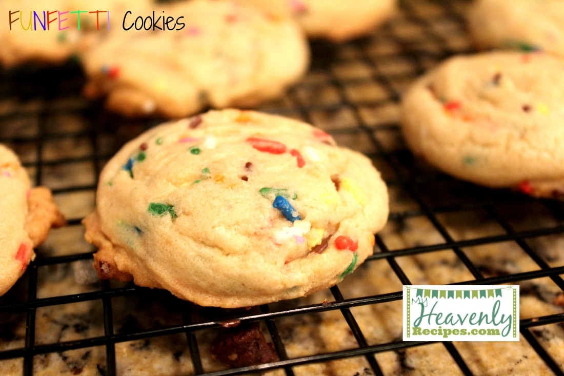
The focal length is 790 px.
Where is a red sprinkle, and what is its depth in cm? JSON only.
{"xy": [266, 145], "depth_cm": 15.2}
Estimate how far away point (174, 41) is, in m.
0.199
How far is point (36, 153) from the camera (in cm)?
19.4
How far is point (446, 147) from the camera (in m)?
0.171
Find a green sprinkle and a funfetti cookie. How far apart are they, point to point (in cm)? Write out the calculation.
Green sprinkle: pixel (277, 193), depth ≈ 14.0 cm
Funfetti cookie: pixel (235, 209), depth ≈ 13.7 cm
Difference across the image ≈ 0.8 cm
Depth difference = 14.0 - 13.7 = 0.3 cm
Straight-line distance = sqrt(difference across the image^2 + depth difference^2) = sqrt(0.8^2 + 0.3^2) = 0.9 cm
